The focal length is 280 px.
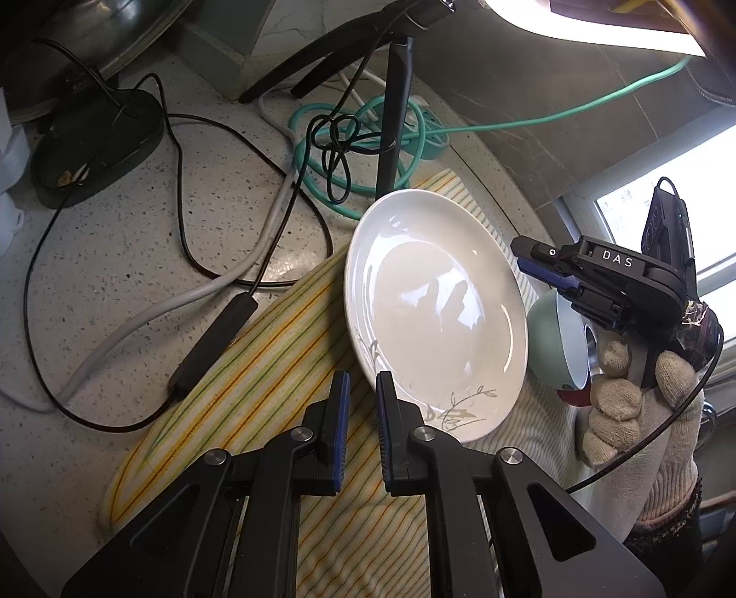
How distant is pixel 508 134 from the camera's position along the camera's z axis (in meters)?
0.343

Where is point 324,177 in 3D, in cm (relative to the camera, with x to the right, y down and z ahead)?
(-3.5, -11.3, 23.3)

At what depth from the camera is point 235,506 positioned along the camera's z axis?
2.37 inches

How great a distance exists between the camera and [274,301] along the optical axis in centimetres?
16.6

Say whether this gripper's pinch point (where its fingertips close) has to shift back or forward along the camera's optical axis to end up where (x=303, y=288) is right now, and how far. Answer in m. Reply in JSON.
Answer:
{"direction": "forward", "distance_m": 0.037}

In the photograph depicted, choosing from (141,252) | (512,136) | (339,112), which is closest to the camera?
(141,252)

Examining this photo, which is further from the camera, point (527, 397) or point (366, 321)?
point (527, 397)

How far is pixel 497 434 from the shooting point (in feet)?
0.698

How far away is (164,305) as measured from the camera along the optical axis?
117 mm

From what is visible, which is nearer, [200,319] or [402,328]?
[200,319]

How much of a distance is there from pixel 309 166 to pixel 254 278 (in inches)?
4.65

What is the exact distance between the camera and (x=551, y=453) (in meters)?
0.257

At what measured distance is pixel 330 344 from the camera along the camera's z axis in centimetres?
16.0

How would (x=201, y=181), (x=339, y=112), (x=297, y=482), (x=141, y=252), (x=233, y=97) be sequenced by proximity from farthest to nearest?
(x=339, y=112) → (x=233, y=97) → (x=201, y=181) → (x=141, y=252) → (x=297, y=482)

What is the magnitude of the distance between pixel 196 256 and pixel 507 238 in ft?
1.381

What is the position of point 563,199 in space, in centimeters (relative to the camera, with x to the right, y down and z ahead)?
(40.4, -21.2, 43.6)

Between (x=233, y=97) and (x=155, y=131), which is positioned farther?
(x=233, y=97)

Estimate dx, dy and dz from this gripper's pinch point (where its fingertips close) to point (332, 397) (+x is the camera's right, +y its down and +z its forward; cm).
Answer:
(-1.1, -0.1, -3.1)

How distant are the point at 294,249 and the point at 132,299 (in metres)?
0.121

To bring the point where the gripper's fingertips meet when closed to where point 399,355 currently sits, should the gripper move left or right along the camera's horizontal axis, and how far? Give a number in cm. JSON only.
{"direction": "right", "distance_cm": 2.3}

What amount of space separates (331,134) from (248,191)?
0.263 ft

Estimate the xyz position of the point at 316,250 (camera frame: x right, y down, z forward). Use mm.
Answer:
(-36, -40, 209)

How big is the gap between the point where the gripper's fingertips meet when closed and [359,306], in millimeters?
45

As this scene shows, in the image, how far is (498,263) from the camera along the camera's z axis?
23.0cm

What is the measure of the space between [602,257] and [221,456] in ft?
0.671

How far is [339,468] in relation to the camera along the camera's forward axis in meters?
0.069

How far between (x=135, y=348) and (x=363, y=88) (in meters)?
0.420
